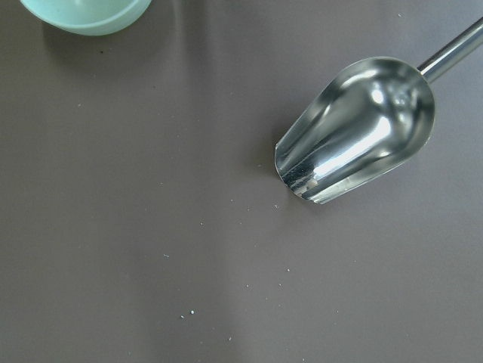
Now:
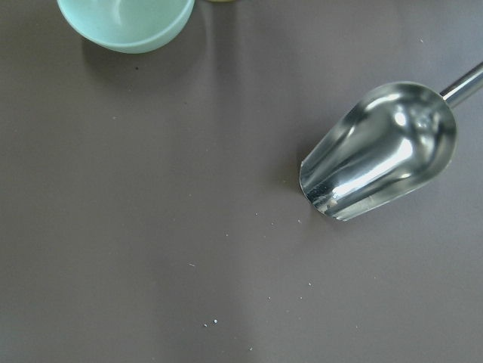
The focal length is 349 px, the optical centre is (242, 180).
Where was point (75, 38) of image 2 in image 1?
[35, 21]
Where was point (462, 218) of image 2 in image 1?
[443, 197]
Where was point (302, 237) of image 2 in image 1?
[280, 223]
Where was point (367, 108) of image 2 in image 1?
[344, 85]
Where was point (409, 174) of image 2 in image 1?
[388, 152]
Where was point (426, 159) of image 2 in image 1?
[405, 136]
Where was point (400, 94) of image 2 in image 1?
[377, 71]
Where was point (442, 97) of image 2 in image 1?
[420, 72]
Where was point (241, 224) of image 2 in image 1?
[217, 212]
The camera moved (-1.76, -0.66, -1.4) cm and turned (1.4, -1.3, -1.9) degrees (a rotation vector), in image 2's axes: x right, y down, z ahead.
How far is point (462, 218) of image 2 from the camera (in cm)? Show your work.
In image 1: (443, 197)
Lens distortion: small
With the camera's turn undone = (443, 197) rotated by (-1.4, 1.3, 1.9) degrees = (453, 213)
Parallax in x = 453 - 462 = -9 px, too small to triangulate
Estimated depth ≈ 34.7 cm
